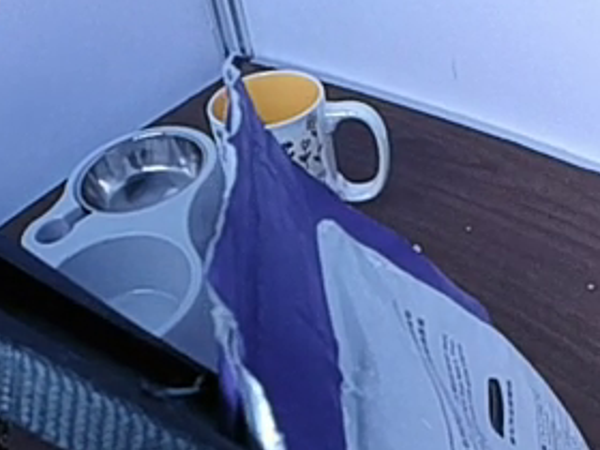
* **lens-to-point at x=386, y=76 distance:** 777 millimeters
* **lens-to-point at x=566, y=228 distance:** 563 millimeters
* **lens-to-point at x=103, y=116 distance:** 809 millimeters
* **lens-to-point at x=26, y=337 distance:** 85 millimeters
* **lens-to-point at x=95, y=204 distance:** 622 millimeters
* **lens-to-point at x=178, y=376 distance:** 111 millimeters
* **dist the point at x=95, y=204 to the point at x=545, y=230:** 380 millimeters
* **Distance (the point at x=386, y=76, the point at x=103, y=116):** 319 millimeters
